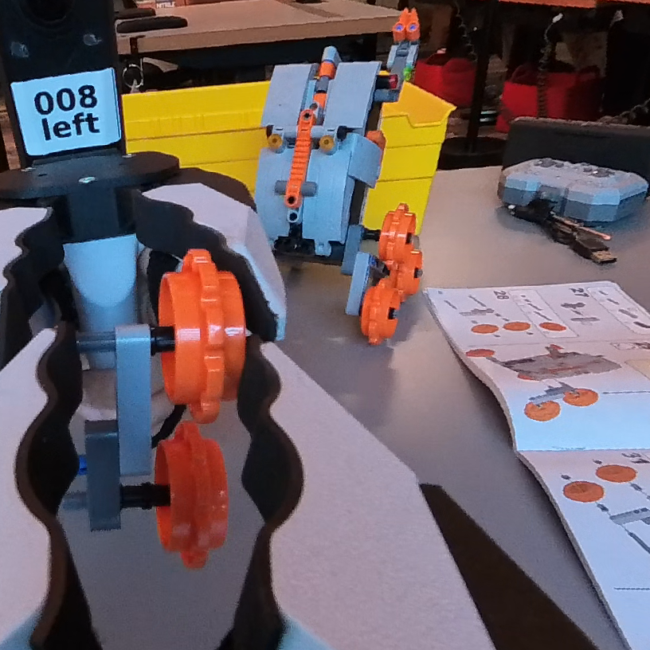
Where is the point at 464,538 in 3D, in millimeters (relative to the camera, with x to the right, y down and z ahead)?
(17, 28, 87)

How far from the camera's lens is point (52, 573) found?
0.227 feet

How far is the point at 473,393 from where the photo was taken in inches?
14.76

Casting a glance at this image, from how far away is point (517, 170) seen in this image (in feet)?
2.11

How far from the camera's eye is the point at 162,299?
0.15m

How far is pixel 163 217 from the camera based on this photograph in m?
0.20

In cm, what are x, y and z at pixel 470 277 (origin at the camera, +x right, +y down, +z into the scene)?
(9.5, -3.0, 51.2)

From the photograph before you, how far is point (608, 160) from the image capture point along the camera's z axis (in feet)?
2.16

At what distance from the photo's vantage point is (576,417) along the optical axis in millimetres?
339

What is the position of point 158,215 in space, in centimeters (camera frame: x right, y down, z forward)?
(-5.4, -3.3, 19.7)

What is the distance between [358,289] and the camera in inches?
16.37

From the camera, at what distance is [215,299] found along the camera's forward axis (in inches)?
5.34
